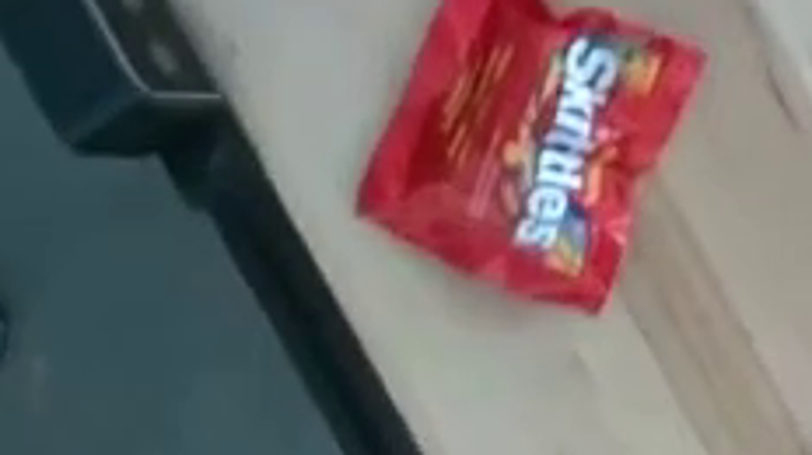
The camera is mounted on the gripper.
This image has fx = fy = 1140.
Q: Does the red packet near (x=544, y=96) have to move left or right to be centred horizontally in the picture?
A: left
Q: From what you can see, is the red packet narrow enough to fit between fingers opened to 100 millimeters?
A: Yes.
